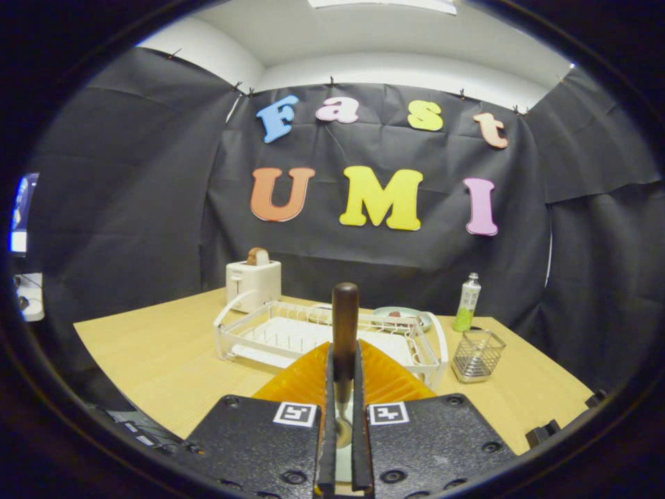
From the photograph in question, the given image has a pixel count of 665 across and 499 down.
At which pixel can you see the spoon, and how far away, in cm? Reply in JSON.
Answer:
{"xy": [344, 325], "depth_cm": 11.1}

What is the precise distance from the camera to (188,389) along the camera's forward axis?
215 millimetres

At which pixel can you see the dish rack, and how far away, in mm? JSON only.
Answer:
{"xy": [284, 334], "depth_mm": 500}

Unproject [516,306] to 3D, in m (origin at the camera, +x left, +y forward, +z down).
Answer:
(-0.882, 0.763, 0.311)

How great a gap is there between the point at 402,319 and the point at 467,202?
0.695m

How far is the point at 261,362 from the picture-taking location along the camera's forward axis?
359 millimetres

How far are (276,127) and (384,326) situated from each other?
120.0cm

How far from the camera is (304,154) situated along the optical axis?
0.998 meters

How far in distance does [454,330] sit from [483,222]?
0.572 metres

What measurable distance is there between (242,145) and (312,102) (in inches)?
19.18

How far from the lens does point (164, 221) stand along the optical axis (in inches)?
30.87

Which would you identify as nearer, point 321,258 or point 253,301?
point 253,301

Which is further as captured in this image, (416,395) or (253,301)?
(253,301)

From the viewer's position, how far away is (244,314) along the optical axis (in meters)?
0.626

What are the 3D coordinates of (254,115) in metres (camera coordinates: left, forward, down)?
(0.486, 1.052, -0.934)

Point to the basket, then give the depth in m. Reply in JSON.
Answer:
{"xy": [478, 355], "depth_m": 0.287}

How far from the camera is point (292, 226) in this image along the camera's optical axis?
98.9cm

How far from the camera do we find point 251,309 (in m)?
0.622

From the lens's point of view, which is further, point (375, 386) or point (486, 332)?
point (486, 332)

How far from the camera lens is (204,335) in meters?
0.422
